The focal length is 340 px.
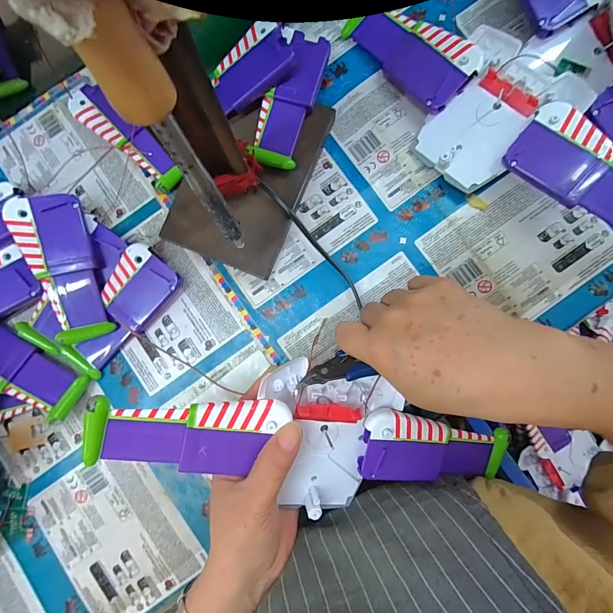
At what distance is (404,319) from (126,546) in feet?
1.00

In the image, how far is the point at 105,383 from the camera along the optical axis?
306 mm

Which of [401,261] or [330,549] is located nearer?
[330,549]

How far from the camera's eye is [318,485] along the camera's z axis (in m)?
0.26

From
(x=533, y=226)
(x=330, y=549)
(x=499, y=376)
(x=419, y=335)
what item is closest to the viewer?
(x=499, y=376)

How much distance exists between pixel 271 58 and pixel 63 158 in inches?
8.35

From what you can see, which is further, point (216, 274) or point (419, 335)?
point (216, 274)

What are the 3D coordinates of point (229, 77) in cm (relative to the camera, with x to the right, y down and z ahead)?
(-6.5, -19.2, 28.8)

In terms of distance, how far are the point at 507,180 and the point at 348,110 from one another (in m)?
0.15

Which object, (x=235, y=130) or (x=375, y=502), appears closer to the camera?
(x=375, y=502)

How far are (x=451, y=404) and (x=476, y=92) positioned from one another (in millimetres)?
250

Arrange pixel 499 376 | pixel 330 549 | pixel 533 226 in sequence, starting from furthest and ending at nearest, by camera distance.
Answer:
pixel 533 226, pixel 330 549, pixel 499 376

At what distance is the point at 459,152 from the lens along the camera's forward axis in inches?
11.16

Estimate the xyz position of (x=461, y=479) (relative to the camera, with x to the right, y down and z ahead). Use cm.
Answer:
(11.9, 13.3, 26.6)

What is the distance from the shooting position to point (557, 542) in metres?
0.19

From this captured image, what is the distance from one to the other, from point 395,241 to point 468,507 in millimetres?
205

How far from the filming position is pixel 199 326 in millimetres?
306

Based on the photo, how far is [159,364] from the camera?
306mm

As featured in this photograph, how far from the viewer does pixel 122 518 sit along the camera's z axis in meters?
0.30

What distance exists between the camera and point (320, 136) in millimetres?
296

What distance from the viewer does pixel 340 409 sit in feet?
0.82

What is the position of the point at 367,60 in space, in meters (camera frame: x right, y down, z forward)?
(0.054, -0.217, 0.305)
